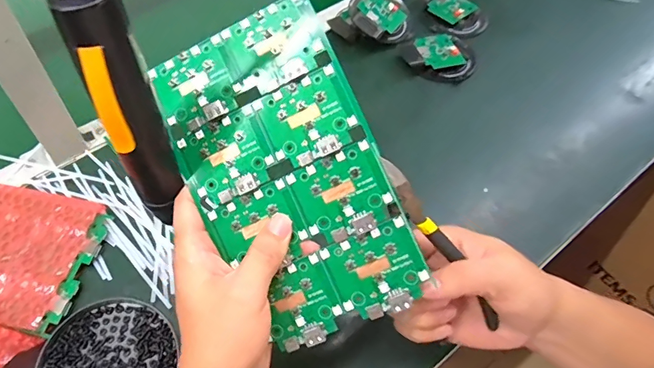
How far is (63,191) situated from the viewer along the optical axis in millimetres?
423

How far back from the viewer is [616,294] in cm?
91.8

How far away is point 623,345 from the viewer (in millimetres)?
339

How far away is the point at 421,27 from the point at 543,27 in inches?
13.51

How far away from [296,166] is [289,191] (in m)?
0.02

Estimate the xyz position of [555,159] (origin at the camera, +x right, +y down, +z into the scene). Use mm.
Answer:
(253, -27, 531)

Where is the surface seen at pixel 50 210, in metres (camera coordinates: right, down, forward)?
(-0.275, 0.026, 0.390)

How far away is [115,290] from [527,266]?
33.7cm

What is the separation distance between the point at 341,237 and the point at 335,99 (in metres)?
0.09

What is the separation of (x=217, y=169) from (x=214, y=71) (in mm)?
68

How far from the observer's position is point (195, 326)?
24.4cm

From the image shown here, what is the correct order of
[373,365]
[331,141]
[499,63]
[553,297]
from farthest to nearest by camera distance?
1. [499,63]
2. [373,365]
3. [553,297]
4. [331,141]

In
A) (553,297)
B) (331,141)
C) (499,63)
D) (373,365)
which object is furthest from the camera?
(499,63)

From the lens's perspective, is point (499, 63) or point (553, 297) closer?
point (553, 297)

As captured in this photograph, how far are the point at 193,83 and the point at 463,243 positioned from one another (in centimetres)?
22.4

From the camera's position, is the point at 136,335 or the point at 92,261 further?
the point at 92,261

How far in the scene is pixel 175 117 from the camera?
0.29m

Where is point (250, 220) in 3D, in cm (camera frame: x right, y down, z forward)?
(-5.3, 2.5, 28.5)

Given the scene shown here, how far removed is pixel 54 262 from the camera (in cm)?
36.5

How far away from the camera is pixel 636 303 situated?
2.927ft

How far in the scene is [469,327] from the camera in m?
0.34

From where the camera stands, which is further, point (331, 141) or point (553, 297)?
point (553, 297)

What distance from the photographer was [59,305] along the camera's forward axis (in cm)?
34.5
